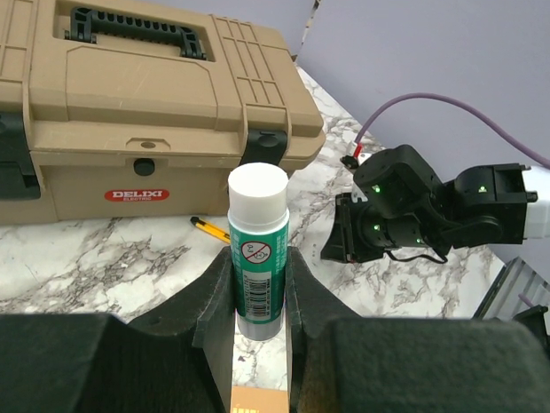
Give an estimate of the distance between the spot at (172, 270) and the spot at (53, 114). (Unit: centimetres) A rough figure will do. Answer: 24 cm
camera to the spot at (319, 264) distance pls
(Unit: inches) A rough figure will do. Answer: 23 in
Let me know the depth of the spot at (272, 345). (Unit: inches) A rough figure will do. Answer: 18 in
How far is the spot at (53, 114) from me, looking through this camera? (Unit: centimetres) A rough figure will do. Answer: 32 cm
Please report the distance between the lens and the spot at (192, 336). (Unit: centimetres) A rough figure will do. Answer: 7 cm
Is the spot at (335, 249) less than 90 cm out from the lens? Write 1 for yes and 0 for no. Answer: 1
